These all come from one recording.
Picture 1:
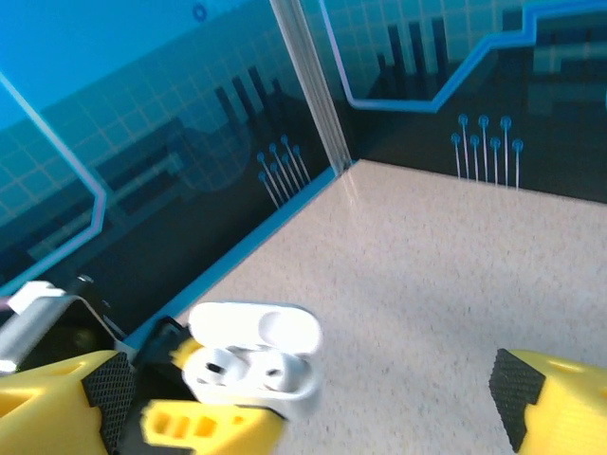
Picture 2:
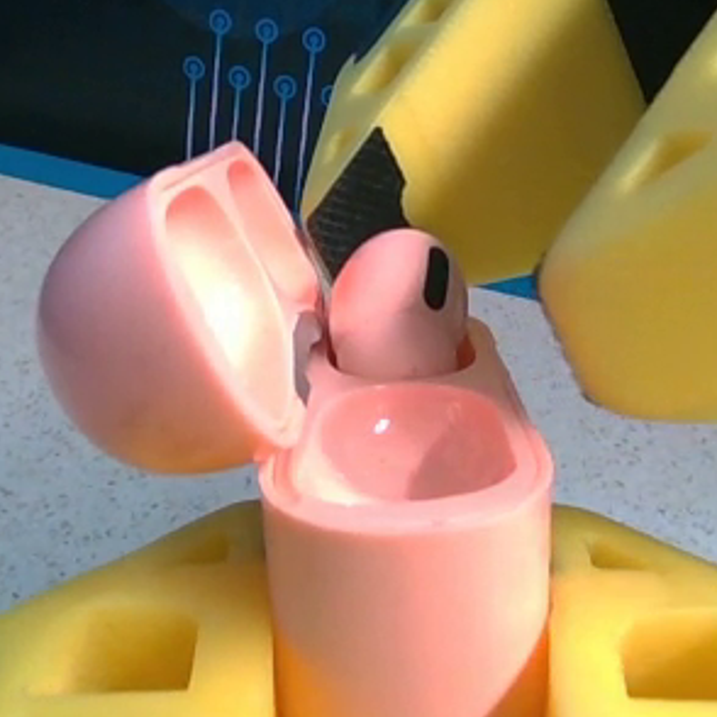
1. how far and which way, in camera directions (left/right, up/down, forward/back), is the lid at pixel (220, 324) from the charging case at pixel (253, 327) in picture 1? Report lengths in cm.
left by 1.5 cm / up by 0.0 cm / forward by 0.4 cm
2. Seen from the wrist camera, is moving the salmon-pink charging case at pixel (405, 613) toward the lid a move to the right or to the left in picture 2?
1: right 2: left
2
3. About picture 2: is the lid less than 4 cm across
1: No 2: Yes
2
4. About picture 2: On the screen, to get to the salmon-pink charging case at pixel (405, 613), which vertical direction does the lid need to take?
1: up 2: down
2
